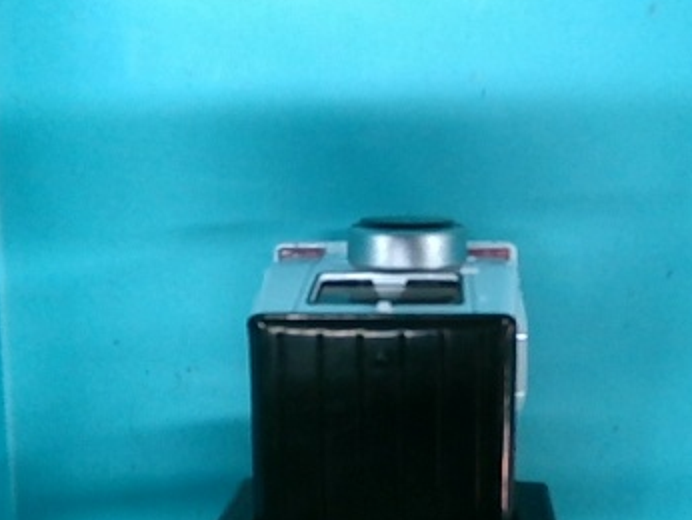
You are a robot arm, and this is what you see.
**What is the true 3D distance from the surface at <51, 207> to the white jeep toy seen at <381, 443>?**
Estimated: 9.0 centimeters.

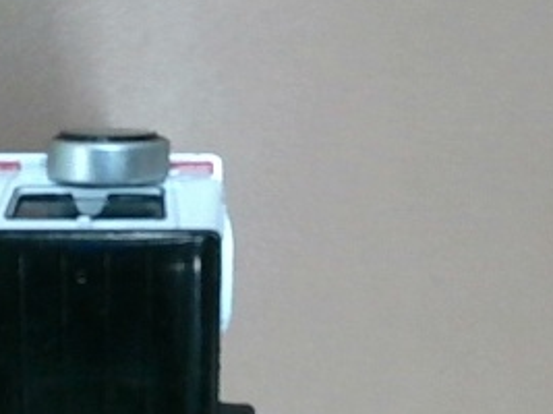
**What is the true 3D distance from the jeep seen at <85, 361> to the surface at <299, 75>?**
Estimated: 16.5 centimeters.

